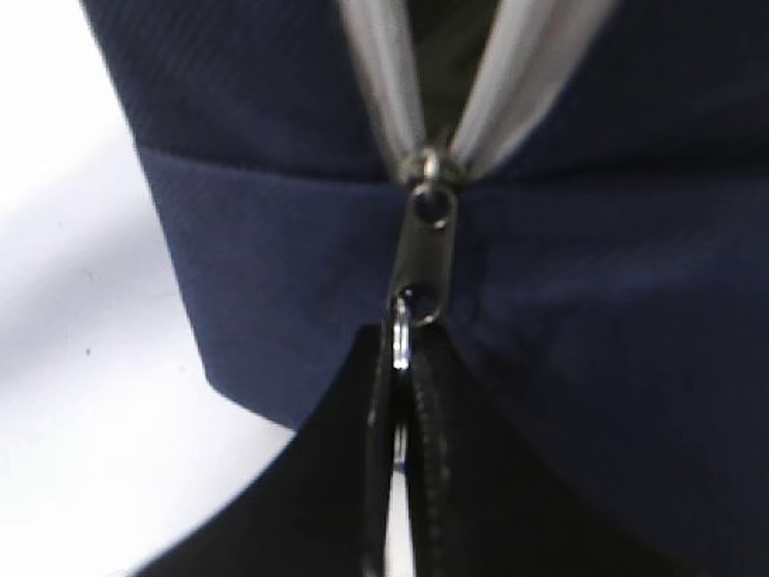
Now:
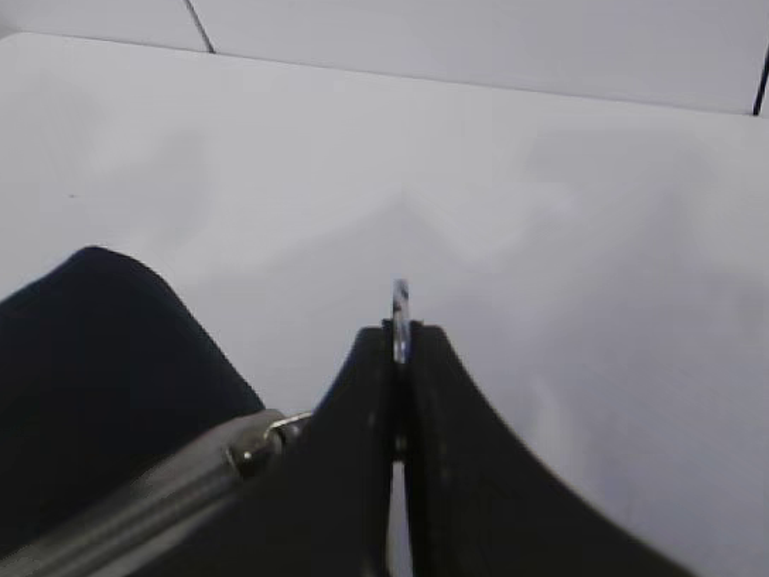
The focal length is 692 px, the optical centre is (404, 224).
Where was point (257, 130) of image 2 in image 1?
out of view
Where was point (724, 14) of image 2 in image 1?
out of view
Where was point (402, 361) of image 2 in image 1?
on the gripper
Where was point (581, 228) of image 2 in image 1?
out of view
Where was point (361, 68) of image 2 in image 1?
out of view
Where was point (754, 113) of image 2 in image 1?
out of view
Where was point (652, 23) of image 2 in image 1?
out of view
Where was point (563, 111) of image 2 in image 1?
out of view
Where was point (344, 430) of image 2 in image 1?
on the gripper
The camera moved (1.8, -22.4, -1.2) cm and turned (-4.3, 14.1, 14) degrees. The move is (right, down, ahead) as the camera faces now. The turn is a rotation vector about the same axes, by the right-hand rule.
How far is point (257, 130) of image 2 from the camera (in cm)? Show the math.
Same point in image 1: out of view, so can't triangulate
Depth by eye: about 51.0 cm
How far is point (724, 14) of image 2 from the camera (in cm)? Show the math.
Same point in image 1: out of view, so can't triangulate
Depth by eye: about 35.6 cm
